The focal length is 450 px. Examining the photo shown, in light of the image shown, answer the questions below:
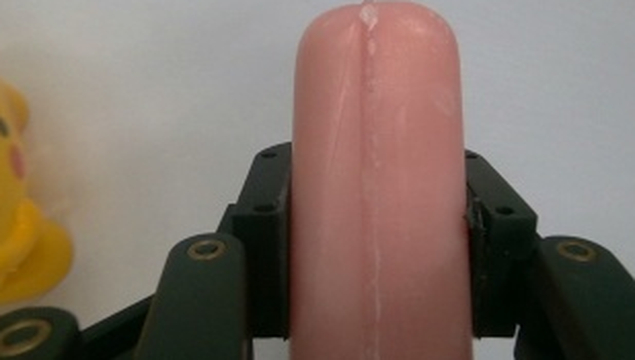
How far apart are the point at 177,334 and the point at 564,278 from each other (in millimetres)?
57

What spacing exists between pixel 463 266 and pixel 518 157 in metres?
0.127

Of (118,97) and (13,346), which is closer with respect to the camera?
(13,346)

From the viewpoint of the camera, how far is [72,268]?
0.162 metres

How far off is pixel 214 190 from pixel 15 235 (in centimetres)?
6.7

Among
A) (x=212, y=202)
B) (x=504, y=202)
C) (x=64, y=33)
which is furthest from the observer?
(x=64, y=33)

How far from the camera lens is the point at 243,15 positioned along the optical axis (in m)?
0.202

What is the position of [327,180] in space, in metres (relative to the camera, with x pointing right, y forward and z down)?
(0.002, 0.078, 0.000)

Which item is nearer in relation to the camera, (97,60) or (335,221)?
(335,221)

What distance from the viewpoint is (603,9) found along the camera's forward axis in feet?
0.702

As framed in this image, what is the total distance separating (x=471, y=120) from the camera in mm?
190

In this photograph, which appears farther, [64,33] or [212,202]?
[64,33]

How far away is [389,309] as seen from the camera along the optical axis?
0.072 meters

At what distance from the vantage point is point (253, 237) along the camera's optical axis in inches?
3.12

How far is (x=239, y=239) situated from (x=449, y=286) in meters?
0.037

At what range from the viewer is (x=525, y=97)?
7.71 inches

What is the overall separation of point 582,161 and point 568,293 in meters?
0.149

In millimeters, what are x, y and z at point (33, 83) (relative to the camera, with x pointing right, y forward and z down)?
(-114, 185, -39)

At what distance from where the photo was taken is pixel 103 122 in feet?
0.593

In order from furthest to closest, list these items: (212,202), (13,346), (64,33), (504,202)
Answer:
(64,33), (212,202), (504,202), (13,346)

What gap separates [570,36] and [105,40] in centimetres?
21.1

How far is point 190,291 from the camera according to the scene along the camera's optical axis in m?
0.067

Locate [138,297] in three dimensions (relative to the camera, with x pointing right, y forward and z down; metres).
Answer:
(-0.063, 0.160, 0.042)
